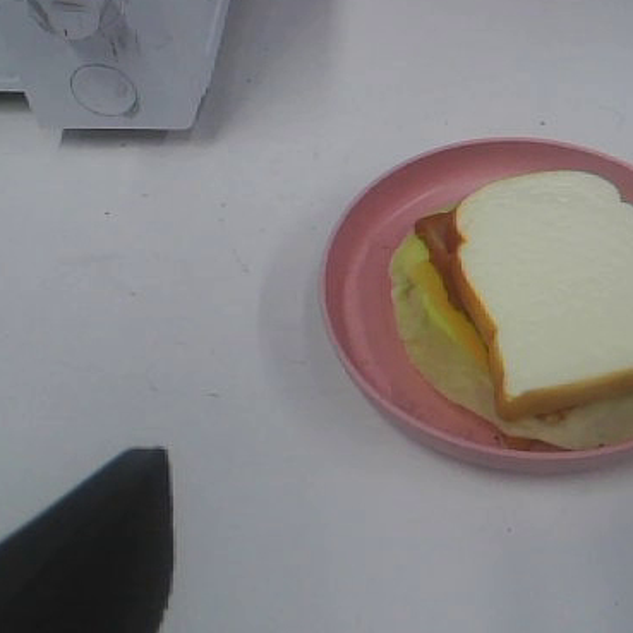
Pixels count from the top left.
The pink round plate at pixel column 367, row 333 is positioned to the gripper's left.
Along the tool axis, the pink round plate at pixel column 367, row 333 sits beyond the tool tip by 29.7 cm.
